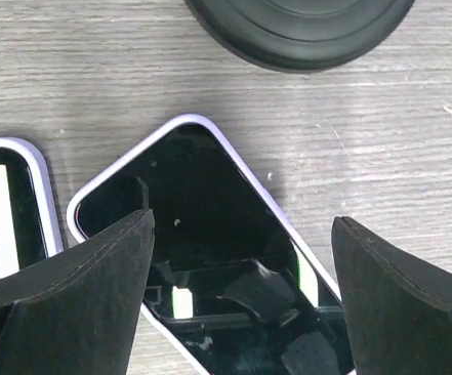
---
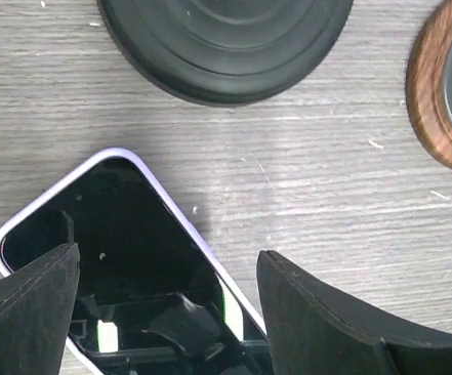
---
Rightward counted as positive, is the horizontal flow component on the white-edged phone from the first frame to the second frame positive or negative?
Negative
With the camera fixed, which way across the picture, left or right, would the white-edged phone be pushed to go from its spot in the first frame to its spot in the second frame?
Left
